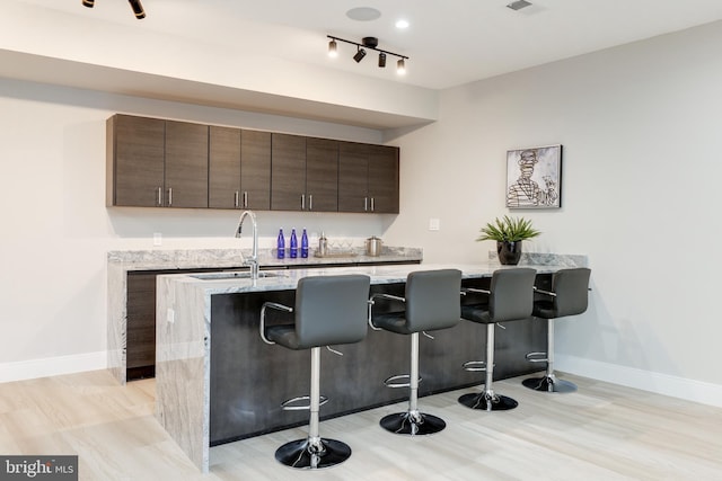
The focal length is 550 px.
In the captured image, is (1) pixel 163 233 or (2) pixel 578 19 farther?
(1) pixel 163 233

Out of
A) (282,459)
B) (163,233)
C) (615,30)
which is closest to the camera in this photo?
(282,459)

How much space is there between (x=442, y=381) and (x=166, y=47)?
128 inches

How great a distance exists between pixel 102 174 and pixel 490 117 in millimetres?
3551

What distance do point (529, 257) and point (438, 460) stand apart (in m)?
2.53

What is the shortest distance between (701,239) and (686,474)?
5.98 ft

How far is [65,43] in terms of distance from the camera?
3.73 metres

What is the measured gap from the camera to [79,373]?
14.8 ft

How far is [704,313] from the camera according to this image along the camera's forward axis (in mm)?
3895

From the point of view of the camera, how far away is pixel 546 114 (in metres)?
4.82

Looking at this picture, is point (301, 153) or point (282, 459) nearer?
point (282, 459)

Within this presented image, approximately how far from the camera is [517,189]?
4988mm

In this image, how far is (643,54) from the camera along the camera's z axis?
4.21 meters

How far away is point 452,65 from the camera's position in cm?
489

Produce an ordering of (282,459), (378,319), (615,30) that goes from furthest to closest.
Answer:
(615,30) > (378,319) > (282,459)

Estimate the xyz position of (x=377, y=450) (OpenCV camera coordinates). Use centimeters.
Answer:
(9, 116, 303)

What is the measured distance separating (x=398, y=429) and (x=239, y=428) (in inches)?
36.9

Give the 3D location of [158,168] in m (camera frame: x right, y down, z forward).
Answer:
(-1.70, -0.61, 4.62)

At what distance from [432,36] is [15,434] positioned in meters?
3.81

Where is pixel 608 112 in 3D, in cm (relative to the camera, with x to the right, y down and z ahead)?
(199, -103, 441)

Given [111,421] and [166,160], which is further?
[166,160]

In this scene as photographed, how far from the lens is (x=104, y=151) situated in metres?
4.68

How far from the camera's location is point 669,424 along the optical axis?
347cm
